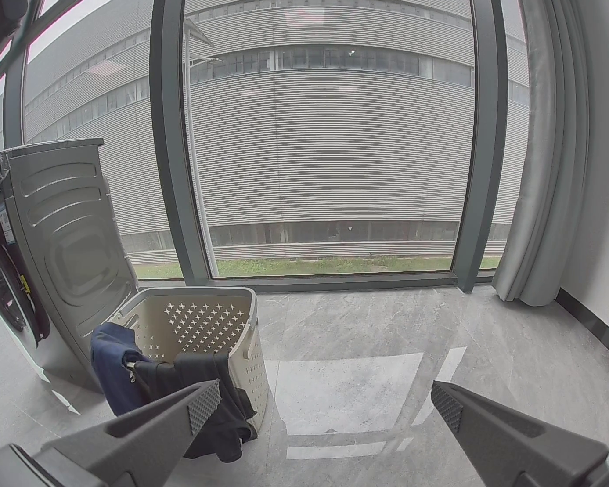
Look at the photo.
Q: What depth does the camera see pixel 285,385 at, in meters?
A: About 0.651 m.
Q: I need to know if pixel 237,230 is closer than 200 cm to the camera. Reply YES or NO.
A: YES.
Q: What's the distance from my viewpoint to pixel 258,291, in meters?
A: About 1.184 m.
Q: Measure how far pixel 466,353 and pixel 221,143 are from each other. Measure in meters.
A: About 1.379 m.
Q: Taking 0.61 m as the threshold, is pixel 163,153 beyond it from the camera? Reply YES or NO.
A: YES.
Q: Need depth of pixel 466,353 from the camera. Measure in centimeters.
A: About 68.8 cm.
